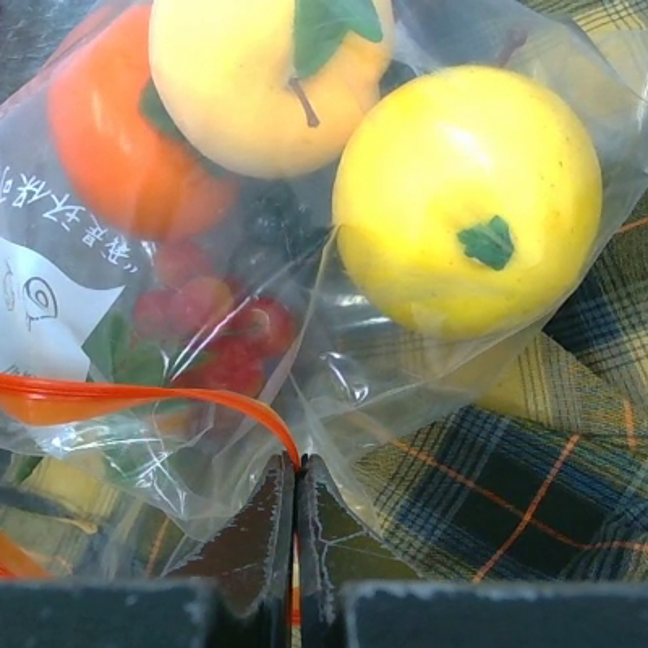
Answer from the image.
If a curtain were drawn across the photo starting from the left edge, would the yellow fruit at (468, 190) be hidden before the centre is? No.
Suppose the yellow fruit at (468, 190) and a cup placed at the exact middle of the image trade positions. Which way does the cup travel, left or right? Right.
